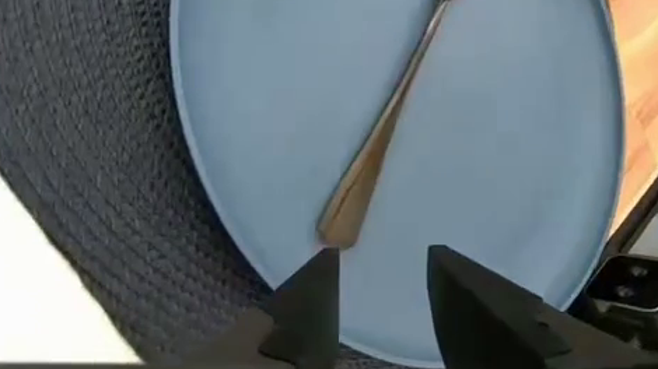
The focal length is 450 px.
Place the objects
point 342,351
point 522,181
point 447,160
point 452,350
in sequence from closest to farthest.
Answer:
point 452,350
point 342,351
point 447,160
point 522,181

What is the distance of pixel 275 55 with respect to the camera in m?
0.19

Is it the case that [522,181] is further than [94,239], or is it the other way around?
[522,181]

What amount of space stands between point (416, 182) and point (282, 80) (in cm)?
8.3

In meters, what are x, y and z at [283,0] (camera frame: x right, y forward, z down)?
(-0.019, 0.191, -0.077)

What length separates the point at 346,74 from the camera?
207 millimetres

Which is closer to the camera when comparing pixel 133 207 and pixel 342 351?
pixel 133 207

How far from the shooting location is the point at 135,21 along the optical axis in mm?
166

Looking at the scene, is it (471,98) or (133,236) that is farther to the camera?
(471,98)

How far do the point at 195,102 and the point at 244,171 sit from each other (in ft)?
0.10

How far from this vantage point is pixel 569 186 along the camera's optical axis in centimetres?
26.9

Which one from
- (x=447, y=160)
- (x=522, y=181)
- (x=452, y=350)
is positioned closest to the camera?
(x=452, y=350)

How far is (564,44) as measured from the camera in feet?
0.91

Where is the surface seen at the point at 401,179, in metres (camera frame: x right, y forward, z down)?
(0.035, 0.220, -0.002)

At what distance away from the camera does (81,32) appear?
0.16 metres

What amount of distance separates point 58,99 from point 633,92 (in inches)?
14.05

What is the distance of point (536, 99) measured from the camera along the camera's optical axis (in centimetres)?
26.6

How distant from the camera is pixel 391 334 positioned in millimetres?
199

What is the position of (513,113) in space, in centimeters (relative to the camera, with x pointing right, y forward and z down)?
(10.6, 25.7, -4.1)

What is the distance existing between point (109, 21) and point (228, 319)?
118 mm

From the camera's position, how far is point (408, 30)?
0.22m

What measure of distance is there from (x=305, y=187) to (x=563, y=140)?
17.7 centimetres

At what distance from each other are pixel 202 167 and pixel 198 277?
0.04 meters
